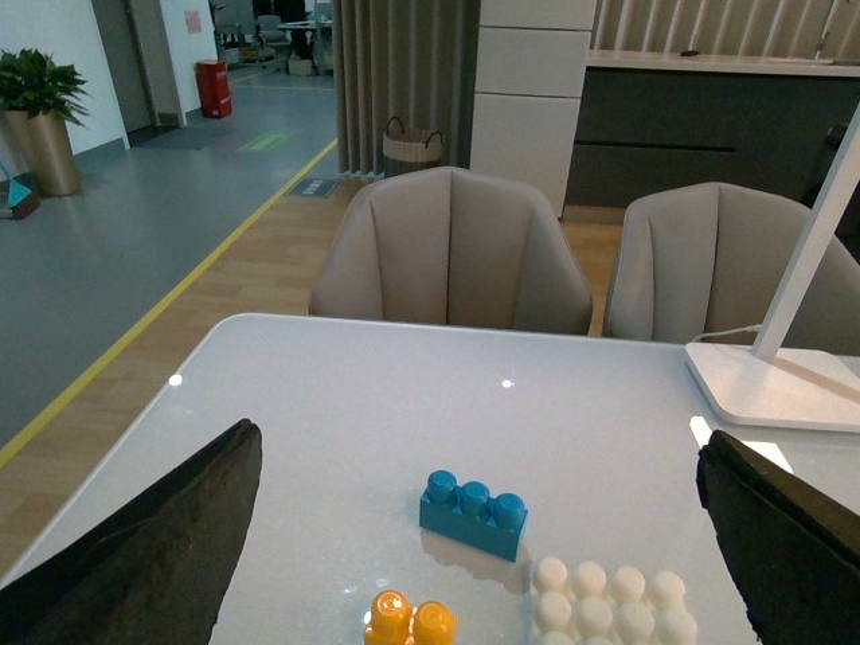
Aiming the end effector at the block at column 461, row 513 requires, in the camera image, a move down.
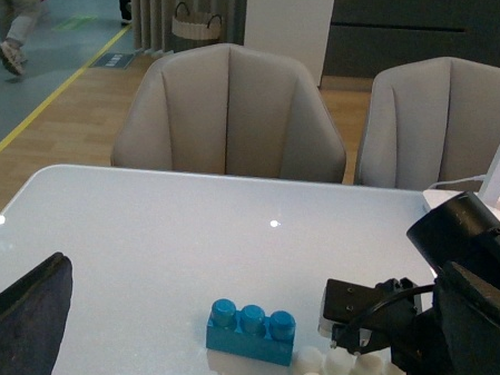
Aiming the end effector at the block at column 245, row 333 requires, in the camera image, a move down.
